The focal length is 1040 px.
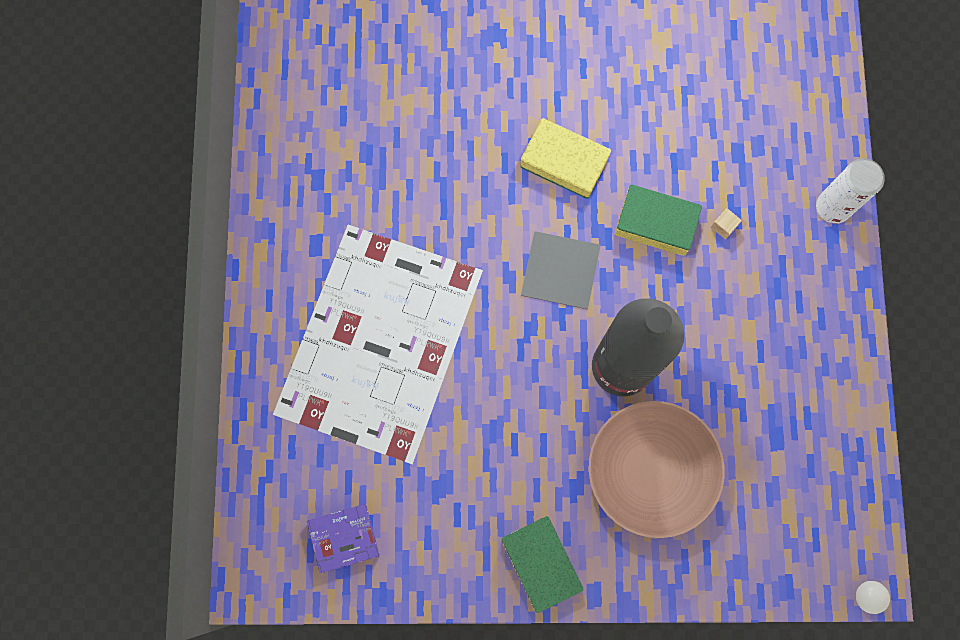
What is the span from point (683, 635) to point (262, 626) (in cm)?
92.6

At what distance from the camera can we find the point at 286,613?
1.408m

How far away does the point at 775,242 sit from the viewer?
4.976 feet

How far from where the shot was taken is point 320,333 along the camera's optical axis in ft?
4.887

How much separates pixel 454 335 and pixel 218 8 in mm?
573

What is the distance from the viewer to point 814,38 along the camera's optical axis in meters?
1.585

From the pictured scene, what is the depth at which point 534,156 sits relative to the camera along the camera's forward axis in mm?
1509

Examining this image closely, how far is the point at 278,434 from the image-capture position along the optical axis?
4.788 ft

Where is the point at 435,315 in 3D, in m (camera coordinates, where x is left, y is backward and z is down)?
(0.064, -1.495, -0.006)

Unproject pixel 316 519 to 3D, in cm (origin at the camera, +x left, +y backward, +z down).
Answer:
(22.2, -140.7, 27.1)

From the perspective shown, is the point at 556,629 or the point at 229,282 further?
the point at 556,629

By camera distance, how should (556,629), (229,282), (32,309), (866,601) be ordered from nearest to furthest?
(866,601)
(229,282)
(556,629)
(32,309)

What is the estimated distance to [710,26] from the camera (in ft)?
5.214

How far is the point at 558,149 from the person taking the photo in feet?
4.959

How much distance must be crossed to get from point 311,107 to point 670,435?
2.355 feet

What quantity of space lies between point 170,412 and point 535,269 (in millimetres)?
1216
